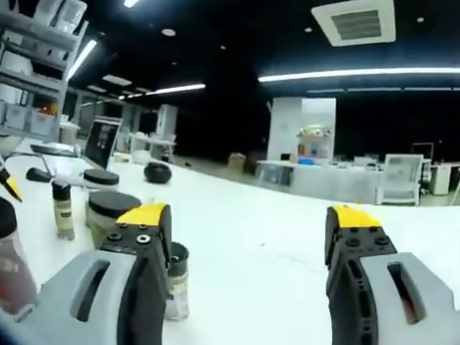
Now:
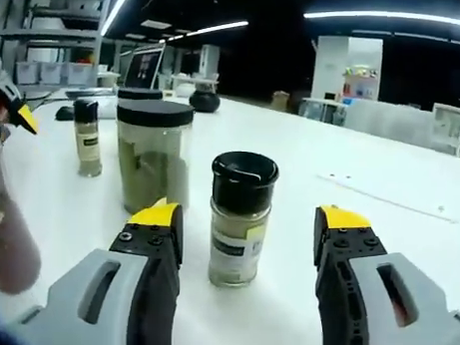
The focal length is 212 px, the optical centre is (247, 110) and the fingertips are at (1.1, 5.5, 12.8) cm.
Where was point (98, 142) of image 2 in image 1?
[71, 212]
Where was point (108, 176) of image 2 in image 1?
[81, 241]
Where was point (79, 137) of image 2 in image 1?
[57, 210]
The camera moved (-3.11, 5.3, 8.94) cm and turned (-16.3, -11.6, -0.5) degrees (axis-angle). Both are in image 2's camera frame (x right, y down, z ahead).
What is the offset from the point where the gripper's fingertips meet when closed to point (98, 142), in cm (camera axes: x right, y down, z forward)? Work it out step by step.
Same point in image 1: (71, 212)
Lens distortion: too large to triangulate
Depth by eye ≈ 24.4 cm
Right of the camera ≈ -21.2 cm
Down from the camera ≈ 4.6 cm
From the fingertips = (right, down, depth) − fingertips = (-21.2, 4.6, 24.4) − (1.1, 5.5, 12.8) = (-22.3, -0.9, 11.6) cm
Would the fingertips close on that exact spot? no
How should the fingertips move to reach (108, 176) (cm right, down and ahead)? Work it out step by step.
Same point in image 1: (81, 241)
Lens distortion: too large to triangulate
Depth by eye ≈ 25.0 cm
Right of the camera ≈ -20.4 cm
Down from the camera ≈ 9.8 cm
From the fingertips = (right, down, depth) − fingertips = (-20.4, 9.8, 25.0) − (1.1, 5.5, 12.8) = (-21.5, 4.3, 12.2) cm
Would the fingertips close on that exact spot? no
